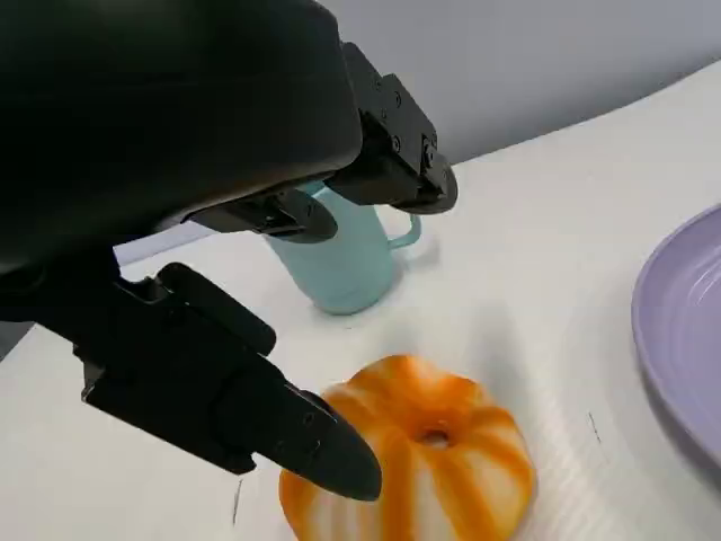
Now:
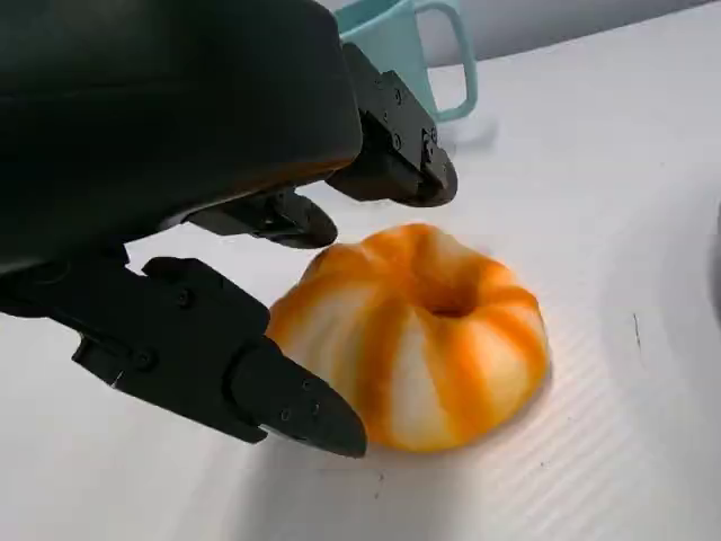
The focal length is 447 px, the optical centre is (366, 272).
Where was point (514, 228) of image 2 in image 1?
[474, 343]
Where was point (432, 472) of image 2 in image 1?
out of view
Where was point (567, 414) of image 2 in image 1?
[557, 520]
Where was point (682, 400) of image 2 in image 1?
[644, 491]
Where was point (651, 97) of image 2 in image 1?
[559, 208]
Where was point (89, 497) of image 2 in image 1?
out of view
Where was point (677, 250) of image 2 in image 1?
[610, 350]
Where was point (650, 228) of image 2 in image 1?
[585, 331]
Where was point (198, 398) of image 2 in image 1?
on the gripper
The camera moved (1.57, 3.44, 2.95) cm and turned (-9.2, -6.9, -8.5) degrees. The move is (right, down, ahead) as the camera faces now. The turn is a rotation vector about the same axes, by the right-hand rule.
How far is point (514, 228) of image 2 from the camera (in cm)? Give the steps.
Match in image 1: (474, 343)
Lens distortion: small
Corrected for the turn = (474, 343) rotated by (9.2, 6.9, 8.5) degrees = (524, 292)
Shift in y = 292 − 228 = 64 px
Pixels from centre = 292 − 272 = 20 px
Depth = (focal length × move down − pixels from centre × move ahead) / shift = (447 × 3.44 − 20 × 2.95) / 64 = (1537.68 − 59) / 64 = 1478.68 / 64 = 23.1 cm
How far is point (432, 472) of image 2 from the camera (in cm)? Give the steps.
Match in image 1: out of view, so can't triangulate
Estimated depth ≈ 15.3 cm
